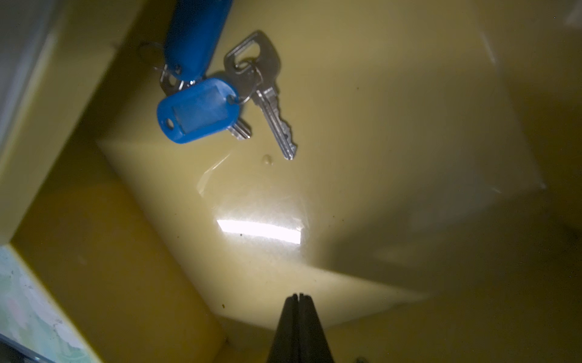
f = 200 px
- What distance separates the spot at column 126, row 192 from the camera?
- It's 129 mm away.
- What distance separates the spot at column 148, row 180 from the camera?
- It's 127 mm away.
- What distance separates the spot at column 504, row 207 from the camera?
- It's 83 mm away.
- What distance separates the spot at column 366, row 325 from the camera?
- It's 111 mm away.
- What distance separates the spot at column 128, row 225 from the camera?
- It's 124 mm away.
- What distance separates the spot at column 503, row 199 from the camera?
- It's 82 mm away.
